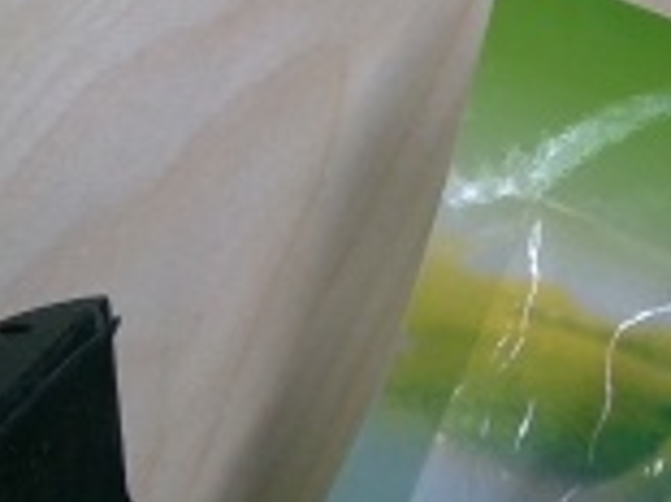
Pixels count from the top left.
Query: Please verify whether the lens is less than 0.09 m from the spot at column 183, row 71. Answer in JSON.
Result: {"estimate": false}
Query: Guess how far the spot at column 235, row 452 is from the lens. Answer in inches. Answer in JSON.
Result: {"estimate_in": 5}
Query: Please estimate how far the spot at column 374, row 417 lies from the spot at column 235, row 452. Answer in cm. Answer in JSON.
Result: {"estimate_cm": 2}
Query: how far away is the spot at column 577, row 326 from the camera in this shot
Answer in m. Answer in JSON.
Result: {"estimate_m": 0.13}
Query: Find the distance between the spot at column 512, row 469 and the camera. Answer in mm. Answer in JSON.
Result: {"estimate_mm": 124}
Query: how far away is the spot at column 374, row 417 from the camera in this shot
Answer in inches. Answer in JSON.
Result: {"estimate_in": 5}
